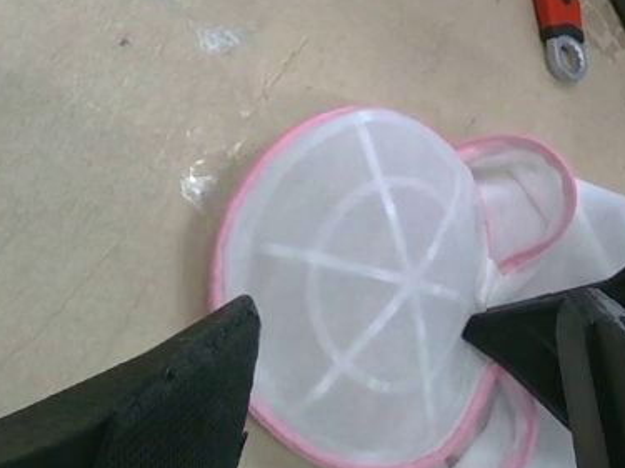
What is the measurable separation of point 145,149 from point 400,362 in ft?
0.45

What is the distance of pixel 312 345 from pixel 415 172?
88mm

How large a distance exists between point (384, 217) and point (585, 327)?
181 mm

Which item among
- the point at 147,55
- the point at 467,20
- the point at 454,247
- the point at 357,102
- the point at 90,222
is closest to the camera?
the point at 90,222

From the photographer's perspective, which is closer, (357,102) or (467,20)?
(357,102)

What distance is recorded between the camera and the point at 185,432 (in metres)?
0.12

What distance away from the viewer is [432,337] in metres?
0.32

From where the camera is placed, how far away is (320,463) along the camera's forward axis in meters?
0.30

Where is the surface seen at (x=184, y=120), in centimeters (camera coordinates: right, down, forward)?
(-5.1, -4.7, 30.6)

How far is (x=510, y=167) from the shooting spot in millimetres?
364

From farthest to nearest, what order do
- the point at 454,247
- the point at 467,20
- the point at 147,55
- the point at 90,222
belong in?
the point at 467,20
the point at 454,247
the point at 147,55
the point at 90,222

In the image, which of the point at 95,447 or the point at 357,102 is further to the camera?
the point at 357,102

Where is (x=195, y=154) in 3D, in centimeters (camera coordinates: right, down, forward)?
(-4.6, -3.3, 30.7)

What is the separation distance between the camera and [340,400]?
0.972 ft

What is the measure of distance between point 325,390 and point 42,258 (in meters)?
0.11

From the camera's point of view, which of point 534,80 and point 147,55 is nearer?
point 147,55

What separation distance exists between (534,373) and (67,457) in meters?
0.27

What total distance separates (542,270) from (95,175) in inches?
8.20

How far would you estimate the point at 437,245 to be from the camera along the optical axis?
0.32 m

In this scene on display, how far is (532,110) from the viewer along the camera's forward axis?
1.364 ft

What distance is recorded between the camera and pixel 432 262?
32.1 cm

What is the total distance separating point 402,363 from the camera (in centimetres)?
31.0

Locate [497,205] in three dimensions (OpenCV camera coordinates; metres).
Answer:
(0.095, -0.014, 0.358)
